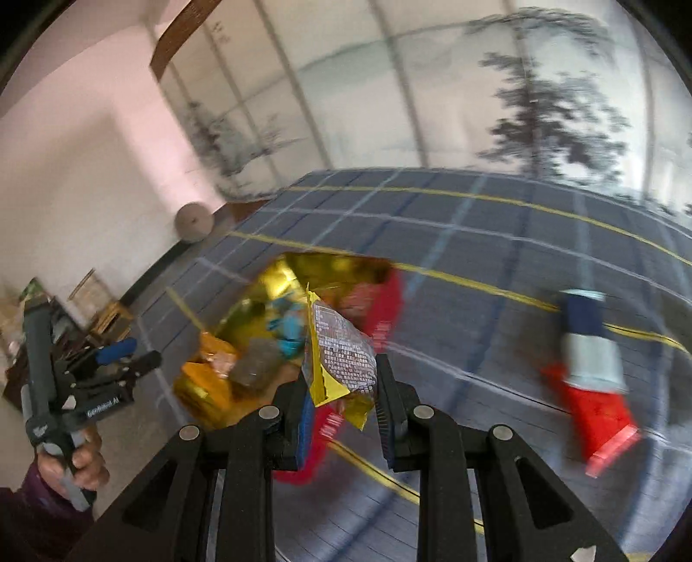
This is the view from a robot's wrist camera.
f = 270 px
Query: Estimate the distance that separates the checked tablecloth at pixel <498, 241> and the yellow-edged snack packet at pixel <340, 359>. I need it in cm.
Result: 31.7 cm or so.
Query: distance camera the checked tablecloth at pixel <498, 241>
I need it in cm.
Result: Its depth is about 31.0 cm.
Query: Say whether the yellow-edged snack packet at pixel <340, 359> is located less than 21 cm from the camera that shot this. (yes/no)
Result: Yes.
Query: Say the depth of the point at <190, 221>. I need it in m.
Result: 2.575 m.
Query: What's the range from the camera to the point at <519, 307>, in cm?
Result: Approximately 23.2 cm.
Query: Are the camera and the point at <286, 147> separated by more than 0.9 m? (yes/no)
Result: Yes.
